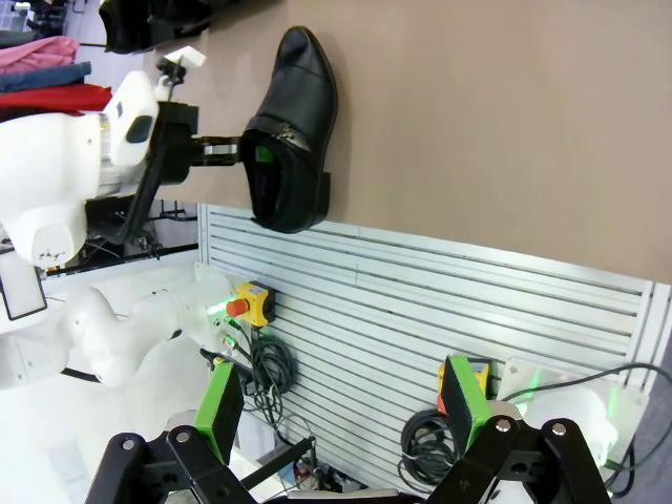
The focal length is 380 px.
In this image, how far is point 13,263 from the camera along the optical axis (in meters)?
0.768

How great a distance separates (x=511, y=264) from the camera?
512 mm

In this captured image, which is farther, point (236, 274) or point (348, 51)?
point (236, 274)

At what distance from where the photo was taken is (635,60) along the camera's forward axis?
9.84 inches

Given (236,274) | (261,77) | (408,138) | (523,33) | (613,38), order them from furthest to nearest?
(236,274) > (261,77) > (408,138) > (523,33) > (613,38)

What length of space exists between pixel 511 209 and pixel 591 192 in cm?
9.0

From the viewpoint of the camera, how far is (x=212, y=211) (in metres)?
0.948

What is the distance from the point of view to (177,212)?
7.920 ft

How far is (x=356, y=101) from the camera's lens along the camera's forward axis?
463 millimetres

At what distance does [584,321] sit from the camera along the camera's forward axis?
0.453 metres

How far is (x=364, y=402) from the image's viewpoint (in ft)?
2.422

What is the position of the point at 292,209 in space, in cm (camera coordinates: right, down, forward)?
(-5.1, -6.1, 45.5)

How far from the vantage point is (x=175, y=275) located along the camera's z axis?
1.177 m

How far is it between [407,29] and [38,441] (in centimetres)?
184.5

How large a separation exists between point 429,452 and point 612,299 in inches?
16.06

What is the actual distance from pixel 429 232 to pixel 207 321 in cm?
61.4

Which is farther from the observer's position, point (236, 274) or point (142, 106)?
point (236, 274)

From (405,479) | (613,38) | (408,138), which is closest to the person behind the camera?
(613,38)

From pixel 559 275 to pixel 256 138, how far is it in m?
0.442

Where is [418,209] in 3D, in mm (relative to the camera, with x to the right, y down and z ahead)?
(99, -60, 442)

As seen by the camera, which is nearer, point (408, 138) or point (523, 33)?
point (523, 33)

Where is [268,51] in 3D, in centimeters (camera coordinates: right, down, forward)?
(-10.6, -33.4, 54.2)

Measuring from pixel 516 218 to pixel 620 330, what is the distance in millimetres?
253
